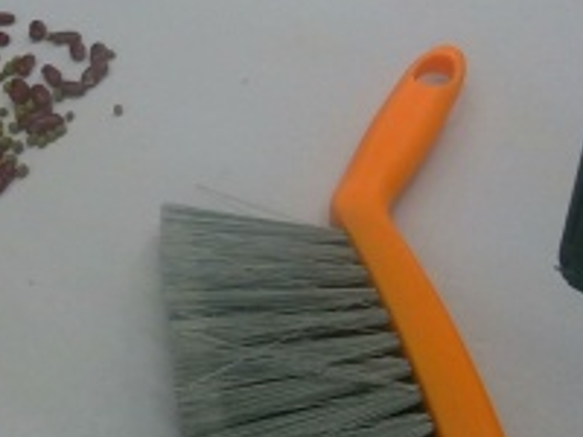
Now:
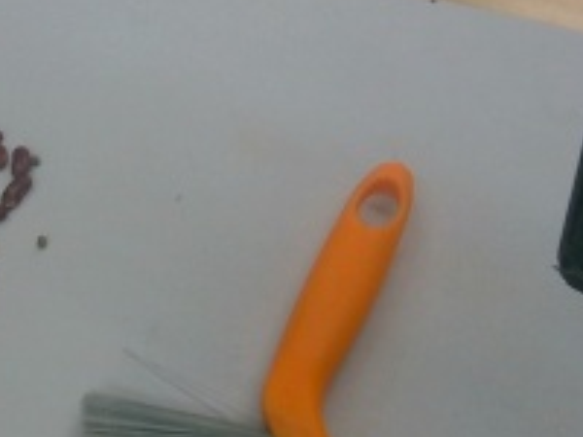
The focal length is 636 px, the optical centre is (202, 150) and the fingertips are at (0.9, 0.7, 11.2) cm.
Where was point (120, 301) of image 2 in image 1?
[192, 152]
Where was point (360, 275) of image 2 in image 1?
[420, 118]
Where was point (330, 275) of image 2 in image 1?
[392, 118]
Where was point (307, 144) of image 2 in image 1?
[363, 43]
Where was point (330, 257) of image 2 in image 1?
[391, 107]
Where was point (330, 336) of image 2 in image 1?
[395, 162]
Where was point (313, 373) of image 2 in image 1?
[380, 187]
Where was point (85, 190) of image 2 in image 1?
[158, 75]
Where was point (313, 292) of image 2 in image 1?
[376, 132]
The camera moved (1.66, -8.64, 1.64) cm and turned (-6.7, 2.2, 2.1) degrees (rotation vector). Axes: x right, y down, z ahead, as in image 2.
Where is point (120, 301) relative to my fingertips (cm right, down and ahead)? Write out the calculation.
Same point in image 1: (192, 152)
Lens distortion: small
Without the rotation = (192, 152) rotated by (6.7, -2.2, -2.1) degrees = (166, 78)
Disparity in y = 78 − 301 = -223 px
Pixels from centre = 78 − 150 = -72 px
Depth = (focal length × move down − pixels from centre × move ahead) ÷ disparity = (636 × (-8.64) − (-72) × 1.64) ÷ (-223) = (-5495.04 − (-118.08)) ÷ (-223) = -5376.96 ÷ (-223) = 24.1 cm
Right of the camera = (x − centre x) × depth ÷ focal length = (120 − 202) × 24.1 ÷ 636 = -3.1 cm
Down from the camera = (y − centre y) × depth ÷ focal length = (301 − 150) × 24.1 ÷ 636 = 5.7 cm
From the fingertips = (right, down, depth) − fingertips = (-3.1, 5.7, 24.1) − (0.9, 0.7, 11.2) = (-4.0, 5.0, 12.9) cm
Between the fingers? no
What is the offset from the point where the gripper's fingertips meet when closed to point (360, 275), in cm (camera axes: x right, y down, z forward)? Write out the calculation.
Same point in image 1: (420, 118)
Lens distortion: small
Without the rotation = (420, 118) rotated by (6.7, -2.2, -2.1) degrees = (393, 36)
Disparity in y = 36 − 275 = -239 px
Pixels from centre = 36 − 150 = -114 px
Depth = (focal length × move down − pixels from centre × move ahead) ÷ disparity = (636 × (-8.64) − (-114) × 1.64) ÷ (-239) = (-5495.04 − (-186.96)) ÷ (-239) = -5308.08 ÷ (-239) = 22.2 cm
Right of the camera = (x − centre x) × depth ÷ focal length = (360 − 202) × 22.2 ÷ 636 = 5.5 cm
Down from the camera = (y − centre y) × depth ÷ focal length = (275 − 150) × 22.2 ÷ 636 = 4.4 cm
From the fingertips = (right, down, depth) − fingertips = (5.5, 4.4, 22.2) − (0.9, 0.7, 11.2) = (4.6, 3.7, 11.0) cm
Between the fingers? no
